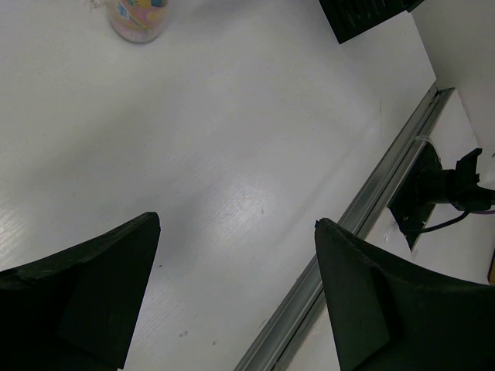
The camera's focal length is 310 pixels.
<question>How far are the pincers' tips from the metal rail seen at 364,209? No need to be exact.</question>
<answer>Distance is 41 cm.</answer>
